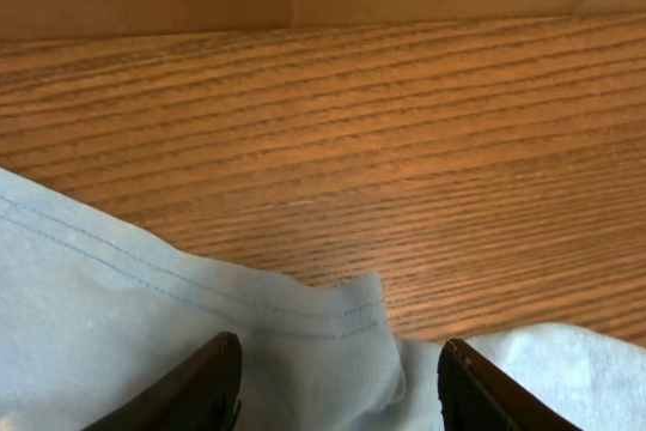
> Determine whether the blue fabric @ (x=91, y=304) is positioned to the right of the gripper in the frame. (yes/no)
no
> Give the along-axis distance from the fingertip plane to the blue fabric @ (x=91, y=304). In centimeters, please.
2.9 centimeters
